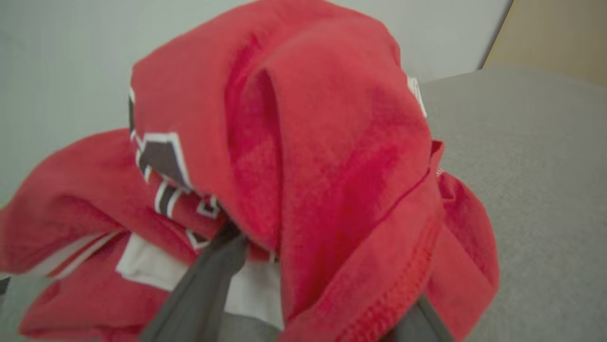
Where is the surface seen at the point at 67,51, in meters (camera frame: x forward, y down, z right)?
(0.300, -0.193, -0.325)

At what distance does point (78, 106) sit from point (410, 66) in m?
0.76

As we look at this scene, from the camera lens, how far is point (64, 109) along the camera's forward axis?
1.105ft

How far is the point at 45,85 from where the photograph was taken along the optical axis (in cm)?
30.8

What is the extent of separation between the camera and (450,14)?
0.62 meters

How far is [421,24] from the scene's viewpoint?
1.948ft

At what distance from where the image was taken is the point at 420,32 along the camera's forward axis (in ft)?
1.99

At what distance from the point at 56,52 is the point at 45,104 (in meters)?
0.08

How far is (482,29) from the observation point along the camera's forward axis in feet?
2.34

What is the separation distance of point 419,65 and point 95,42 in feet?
2.52

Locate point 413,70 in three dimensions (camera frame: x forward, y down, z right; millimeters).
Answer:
(670, -354, 330)

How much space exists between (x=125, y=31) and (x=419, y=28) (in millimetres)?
666

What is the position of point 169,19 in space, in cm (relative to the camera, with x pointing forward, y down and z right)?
(34.0, -25.9, -20.1)

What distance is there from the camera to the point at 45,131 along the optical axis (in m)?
0.34

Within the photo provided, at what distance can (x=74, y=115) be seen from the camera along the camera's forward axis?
34.7 centimetres

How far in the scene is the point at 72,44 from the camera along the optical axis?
11.79 inches

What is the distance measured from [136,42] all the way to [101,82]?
0.08 metres
